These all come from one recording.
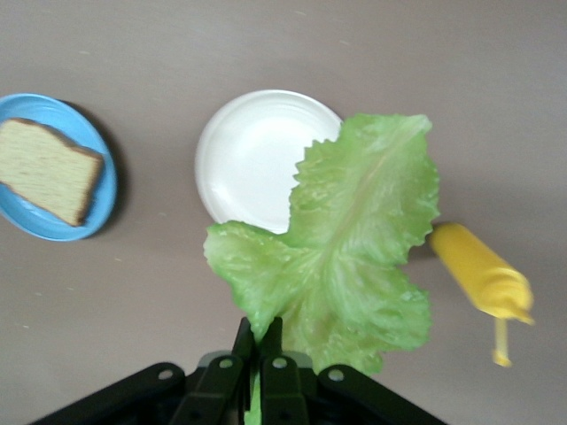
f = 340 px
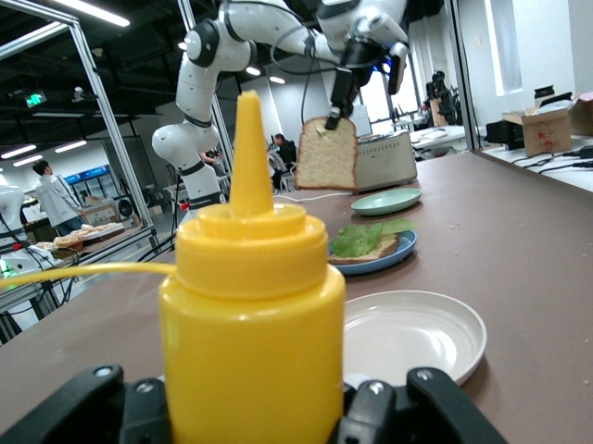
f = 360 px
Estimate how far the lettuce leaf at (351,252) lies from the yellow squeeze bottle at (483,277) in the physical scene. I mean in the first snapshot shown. 215 millimetres
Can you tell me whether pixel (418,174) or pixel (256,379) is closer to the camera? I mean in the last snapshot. Pixel (256,379)
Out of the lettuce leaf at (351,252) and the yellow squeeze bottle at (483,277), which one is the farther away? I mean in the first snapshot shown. The yellow squeeze bottle
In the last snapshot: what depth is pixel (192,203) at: 1196 millimetres
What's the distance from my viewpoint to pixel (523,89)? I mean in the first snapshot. 377 millimetres
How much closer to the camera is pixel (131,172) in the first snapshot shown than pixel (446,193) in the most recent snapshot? 527 millimetres
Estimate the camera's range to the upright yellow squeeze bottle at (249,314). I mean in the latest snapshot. 77 millimetres
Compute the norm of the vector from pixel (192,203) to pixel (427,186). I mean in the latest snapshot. 772 millimetres
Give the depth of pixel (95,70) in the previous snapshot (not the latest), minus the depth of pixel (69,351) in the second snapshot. -181 millimetres
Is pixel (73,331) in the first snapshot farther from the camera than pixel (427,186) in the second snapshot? Nope
